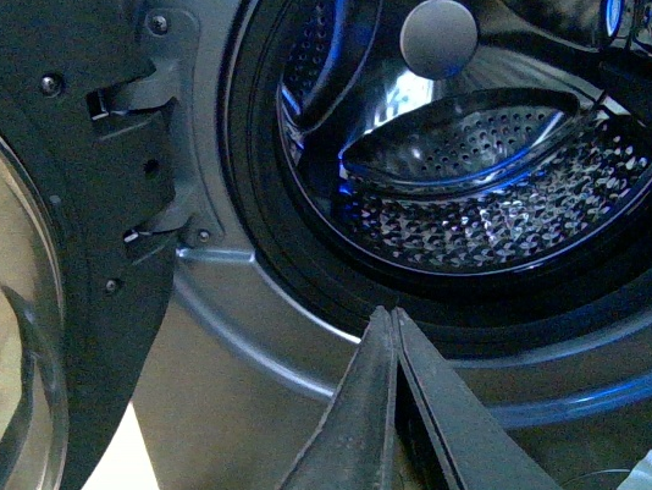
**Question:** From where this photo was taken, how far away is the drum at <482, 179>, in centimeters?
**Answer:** 79 centimeters

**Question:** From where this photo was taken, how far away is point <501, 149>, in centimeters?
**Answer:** 78 centimeters

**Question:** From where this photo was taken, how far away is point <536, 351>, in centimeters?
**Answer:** 40 centimeters

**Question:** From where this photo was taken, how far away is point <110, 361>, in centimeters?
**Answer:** 29 centimeters

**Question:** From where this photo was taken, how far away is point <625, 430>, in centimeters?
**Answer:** 44 centimeters

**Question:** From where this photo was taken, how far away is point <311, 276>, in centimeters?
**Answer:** 38 centimeters

